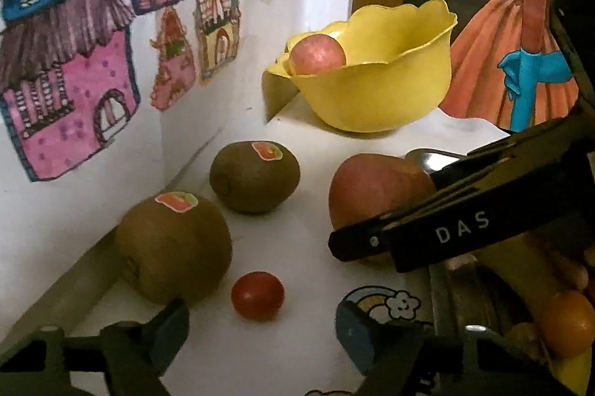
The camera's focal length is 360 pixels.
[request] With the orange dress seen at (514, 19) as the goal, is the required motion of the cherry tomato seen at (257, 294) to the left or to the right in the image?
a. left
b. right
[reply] b
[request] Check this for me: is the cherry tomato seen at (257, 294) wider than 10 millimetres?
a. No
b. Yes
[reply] b
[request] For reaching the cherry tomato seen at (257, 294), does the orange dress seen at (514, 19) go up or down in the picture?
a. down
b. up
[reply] a
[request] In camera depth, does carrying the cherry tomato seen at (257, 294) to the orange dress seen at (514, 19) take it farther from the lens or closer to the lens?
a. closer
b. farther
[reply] b
